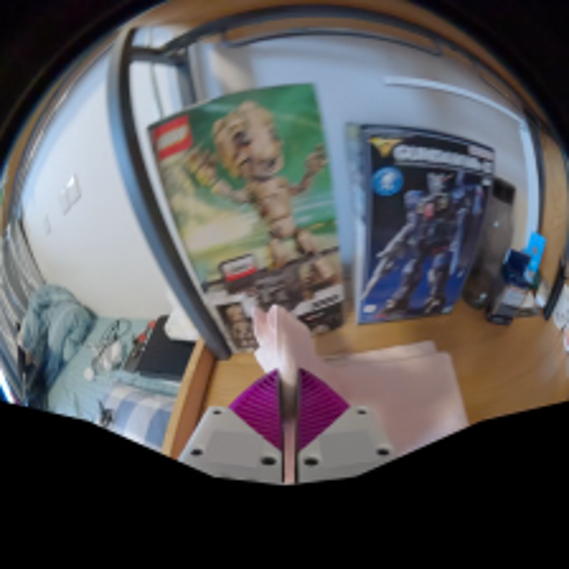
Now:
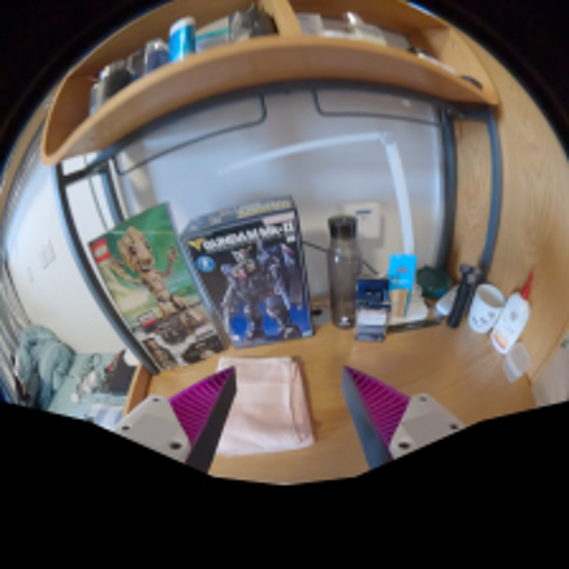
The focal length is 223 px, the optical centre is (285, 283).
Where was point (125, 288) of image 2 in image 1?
[209, 207]
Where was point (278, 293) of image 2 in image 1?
[452, 249]
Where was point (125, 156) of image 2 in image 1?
[215, 54]
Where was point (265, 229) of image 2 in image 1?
[469, 159]
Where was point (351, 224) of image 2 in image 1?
[513, 189]
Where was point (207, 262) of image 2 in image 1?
[391, 179]
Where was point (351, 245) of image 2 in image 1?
[509, 211]
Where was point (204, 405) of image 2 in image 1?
on the gripper
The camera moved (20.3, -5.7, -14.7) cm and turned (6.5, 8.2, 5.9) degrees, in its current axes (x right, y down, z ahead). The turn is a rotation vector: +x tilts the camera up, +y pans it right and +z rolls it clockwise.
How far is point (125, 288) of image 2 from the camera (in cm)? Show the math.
In image 1: (209, 207)
Lens distortion: too large to triangulate
Estimated depth ~ 36.7 cm
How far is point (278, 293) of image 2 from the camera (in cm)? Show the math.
In image 1: (452, 249)
Lens distortion: too large to triangulate
Estimated depth ~ 42.3 cm
